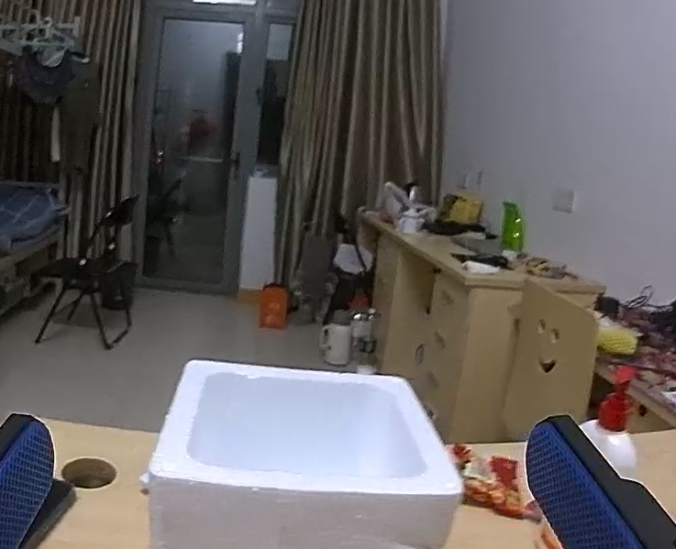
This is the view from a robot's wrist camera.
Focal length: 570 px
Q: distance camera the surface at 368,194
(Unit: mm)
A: 3723 mm or so.
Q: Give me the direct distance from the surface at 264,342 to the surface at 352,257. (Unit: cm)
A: Roughly 68.2 cm.
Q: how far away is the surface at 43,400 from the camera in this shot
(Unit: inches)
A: About 79.4 in.
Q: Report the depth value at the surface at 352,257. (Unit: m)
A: The depth is 3.165 m.
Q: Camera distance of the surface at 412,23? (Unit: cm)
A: About 354.3 cm from the camera.
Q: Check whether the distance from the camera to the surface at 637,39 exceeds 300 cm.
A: No.
